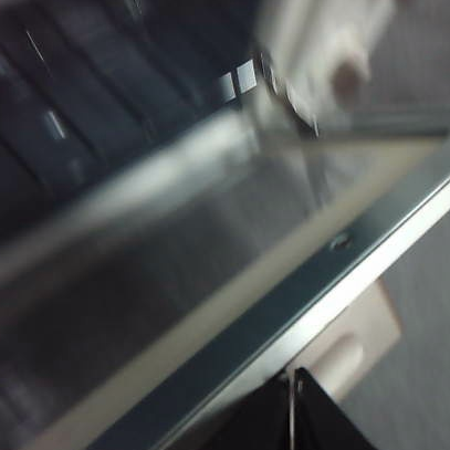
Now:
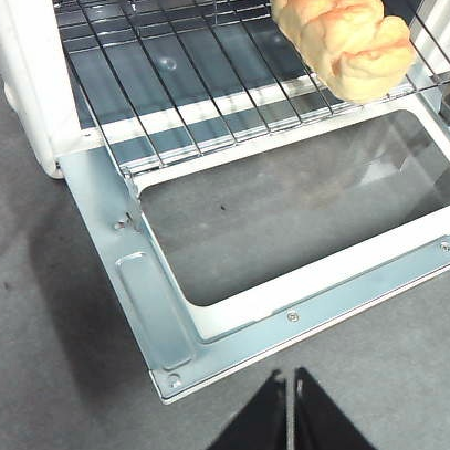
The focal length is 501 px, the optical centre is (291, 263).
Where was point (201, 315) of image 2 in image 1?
out of view
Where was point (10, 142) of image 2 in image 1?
out of view
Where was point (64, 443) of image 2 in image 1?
out of view
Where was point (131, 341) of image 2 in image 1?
out of view
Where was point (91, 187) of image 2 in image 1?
out of view
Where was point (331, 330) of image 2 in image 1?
out of view
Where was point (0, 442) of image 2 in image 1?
out of view
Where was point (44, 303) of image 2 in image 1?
out of view
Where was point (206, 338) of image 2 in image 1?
out of view
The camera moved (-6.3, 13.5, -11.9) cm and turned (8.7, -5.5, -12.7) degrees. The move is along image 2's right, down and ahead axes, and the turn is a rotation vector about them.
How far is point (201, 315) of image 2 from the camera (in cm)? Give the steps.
In image 1: out of view, so can't triangulate
Estimated depth ~ 28.2 cm
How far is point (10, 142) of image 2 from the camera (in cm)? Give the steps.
In image 1: out of view, so can't triangulate
Estimated depth ~ 34.5 cm
